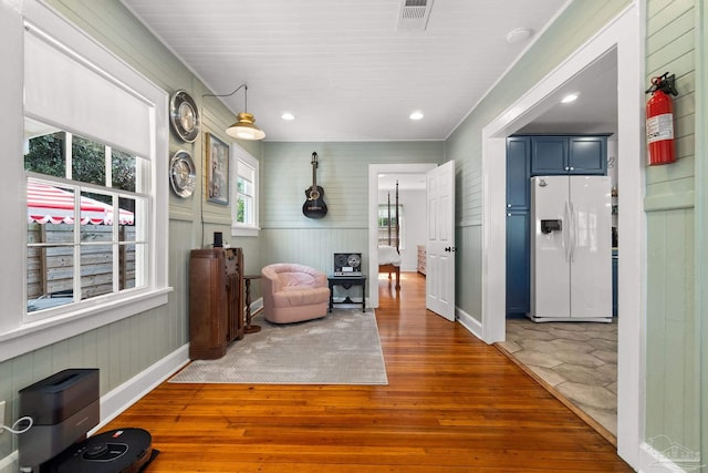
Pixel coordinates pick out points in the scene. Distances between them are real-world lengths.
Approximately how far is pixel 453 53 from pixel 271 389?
301cm

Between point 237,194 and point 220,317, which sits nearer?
point 220,317

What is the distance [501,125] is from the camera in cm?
277

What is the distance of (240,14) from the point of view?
2.00 m

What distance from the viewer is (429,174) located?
4.39 meters

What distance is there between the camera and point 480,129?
3.25 meters

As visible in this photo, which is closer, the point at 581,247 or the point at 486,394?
the point at 486,394

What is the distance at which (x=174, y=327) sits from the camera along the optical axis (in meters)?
2.44

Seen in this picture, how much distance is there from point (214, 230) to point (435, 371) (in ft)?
8.48

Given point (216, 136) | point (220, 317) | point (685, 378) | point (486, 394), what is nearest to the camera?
point (685, 378)

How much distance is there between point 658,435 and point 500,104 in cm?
265

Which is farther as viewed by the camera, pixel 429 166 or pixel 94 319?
pixel 429 166

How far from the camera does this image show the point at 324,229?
471 centimetres

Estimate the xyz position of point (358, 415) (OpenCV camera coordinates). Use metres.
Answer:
(0.03, 1.13, 1.83)

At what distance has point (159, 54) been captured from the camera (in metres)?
2.27

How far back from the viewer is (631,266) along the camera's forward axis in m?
1.43

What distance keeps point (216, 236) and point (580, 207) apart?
14.2 ft

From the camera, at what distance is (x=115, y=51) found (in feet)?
6.08

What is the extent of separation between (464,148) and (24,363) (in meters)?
4.20

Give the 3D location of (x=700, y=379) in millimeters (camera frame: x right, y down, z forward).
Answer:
(1364, 561, 1146)

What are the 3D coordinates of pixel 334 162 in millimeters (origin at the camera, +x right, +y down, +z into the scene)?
(-310, -1187, 4664)

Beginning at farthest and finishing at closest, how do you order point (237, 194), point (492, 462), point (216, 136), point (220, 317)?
point (237, 194) → point (216, 136) → point (220, 317) → point (492, 462)

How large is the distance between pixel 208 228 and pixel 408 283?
510 cm
